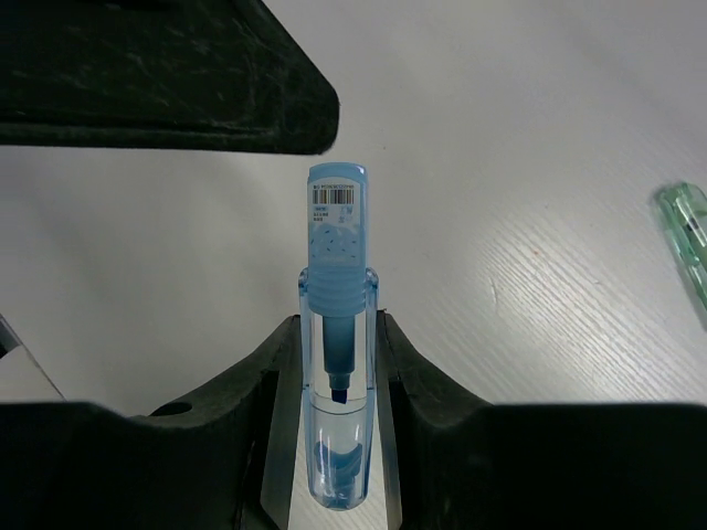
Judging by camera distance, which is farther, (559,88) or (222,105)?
(559,88)

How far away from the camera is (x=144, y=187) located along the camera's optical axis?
0.861 feet

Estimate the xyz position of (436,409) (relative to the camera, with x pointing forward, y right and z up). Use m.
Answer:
(0.072, 0.013, -0.023)

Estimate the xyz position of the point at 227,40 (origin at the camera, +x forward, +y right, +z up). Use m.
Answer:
(0.072, -0.021, 0.038)

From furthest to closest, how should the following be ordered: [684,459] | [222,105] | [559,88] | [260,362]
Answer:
[559,88]
[260,362]
[222,105]
[684,459]

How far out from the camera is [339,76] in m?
0.261

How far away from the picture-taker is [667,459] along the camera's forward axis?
31 millimetres

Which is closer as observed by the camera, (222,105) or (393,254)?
(222,105)

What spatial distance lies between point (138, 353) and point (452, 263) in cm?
18.7

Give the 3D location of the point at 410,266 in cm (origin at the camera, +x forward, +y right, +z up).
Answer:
(24.5, 3.1, 0.1)

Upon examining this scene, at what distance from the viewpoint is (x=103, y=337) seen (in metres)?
0.254

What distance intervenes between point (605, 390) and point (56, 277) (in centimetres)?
32.0

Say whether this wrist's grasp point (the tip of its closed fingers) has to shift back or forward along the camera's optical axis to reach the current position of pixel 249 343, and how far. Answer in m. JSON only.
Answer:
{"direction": "forward", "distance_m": 0.098}

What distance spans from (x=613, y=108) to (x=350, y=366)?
0.721 feet

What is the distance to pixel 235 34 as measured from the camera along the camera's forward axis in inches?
2.84

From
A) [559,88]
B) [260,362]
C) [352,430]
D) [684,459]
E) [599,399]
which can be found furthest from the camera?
[559,88]

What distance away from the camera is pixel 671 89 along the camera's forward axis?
0.245 metres

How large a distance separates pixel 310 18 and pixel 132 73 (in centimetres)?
23.2

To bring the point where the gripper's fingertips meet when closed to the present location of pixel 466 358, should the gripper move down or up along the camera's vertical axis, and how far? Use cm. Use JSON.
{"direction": "down", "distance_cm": 3.0}

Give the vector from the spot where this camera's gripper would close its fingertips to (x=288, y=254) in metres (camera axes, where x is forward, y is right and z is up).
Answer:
(0.102, -0.033, 0.027)

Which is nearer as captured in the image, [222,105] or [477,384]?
[222,105]

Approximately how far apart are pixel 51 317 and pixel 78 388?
0.046 m

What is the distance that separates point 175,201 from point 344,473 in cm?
18.7

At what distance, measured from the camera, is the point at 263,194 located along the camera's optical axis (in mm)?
256

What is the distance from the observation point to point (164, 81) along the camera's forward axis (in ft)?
0.235

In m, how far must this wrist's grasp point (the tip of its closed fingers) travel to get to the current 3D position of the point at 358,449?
0.044

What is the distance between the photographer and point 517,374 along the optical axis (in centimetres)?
23.4
